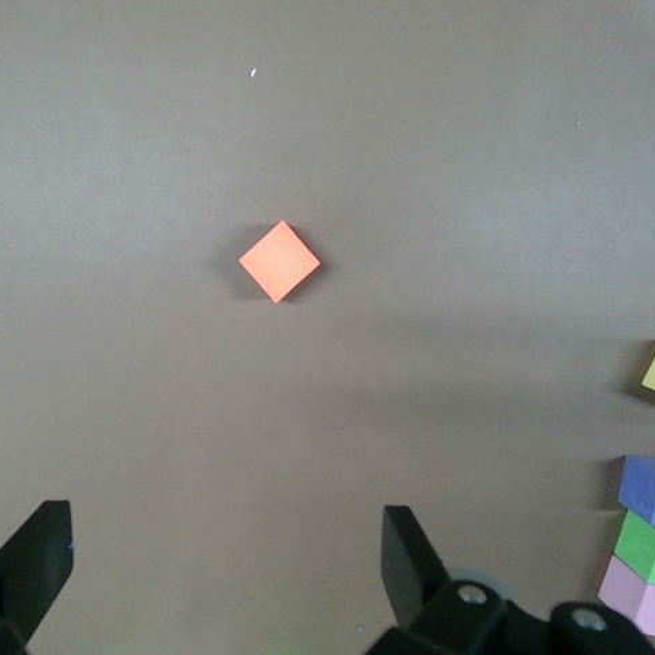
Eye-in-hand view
For the jaws to reach the orange block, they need to travel 2.8 cm to the right, 10.1 cm up and 39.6 cm forward.
